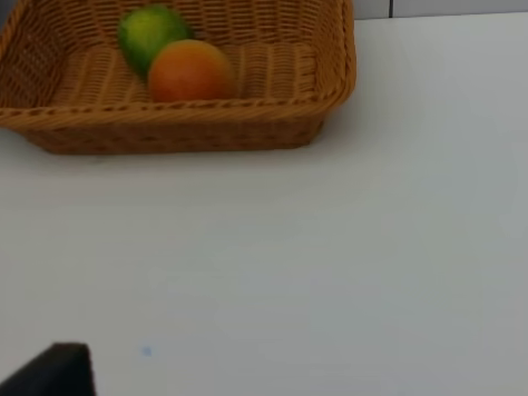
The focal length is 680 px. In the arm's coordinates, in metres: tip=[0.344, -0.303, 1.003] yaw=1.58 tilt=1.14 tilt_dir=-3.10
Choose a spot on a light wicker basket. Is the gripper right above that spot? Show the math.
Light wicker basket: pixel (164, 118)
Going straight down, the gripper lands: below the picture
Gap right in the picture ~ -0.110 m
Gap up in the picture ~ 0.316 m
Picture right, in the arm's axes = (cos(yaw), sin(yaw)) = (cos(1.58), sin(1.58)) = (-0.009, 1.000)
Picture up, in the arm's axes = (-sin(yaw), cos(yaw)) = (-1.000, -0.009)
Move = gap right * picture right + gap up * picture up = -0.110 * (-0.009, 1.000) + 0.316 * (-1.000, -0.009) = (-0.315, -0.113) m
Goal = tip + move = (0.344, -0.303) + (-0.315, -0.113) = (0.029, -0.416) m
Length of the move = sqrt((-0.315)**2 + (-0.113)**2) = 0.335 m
Lined up (within 0.02 m)? 0.335 >= 0.02, so no
